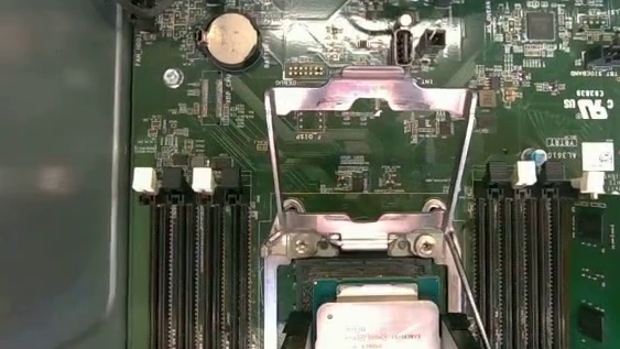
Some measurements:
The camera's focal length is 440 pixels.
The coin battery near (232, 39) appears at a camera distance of 16.6 centimetres.
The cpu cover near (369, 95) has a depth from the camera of 12.5 centimetres.
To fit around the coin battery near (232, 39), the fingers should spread 2.4 centimetres.
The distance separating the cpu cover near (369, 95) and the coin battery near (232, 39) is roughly 7.0 centimetres.
